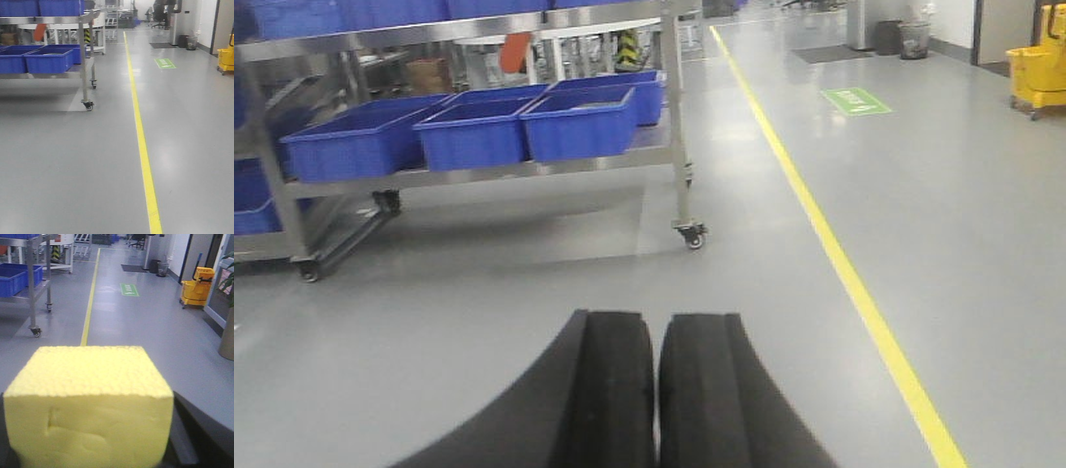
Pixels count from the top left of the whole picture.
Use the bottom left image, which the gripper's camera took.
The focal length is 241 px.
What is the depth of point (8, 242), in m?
1.929
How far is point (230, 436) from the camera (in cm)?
7.9
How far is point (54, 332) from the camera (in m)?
2.455
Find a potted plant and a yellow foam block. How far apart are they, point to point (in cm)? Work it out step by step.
Potted plant: pixel (233, 307), depth ~ 198.9 cm
Yellow foam block: pixel (88, 405), depth ~ 7.8 cm
Gap in the image plane ~ 122.8 cm
Depth gap = 198.9 - 7.8 = 191.1 cm
Straight-line distance = sqrt(gap in the image plane**2 + depth gap**2) = sqrt(122.8**2 + 191.1**2) = 227.2 cm
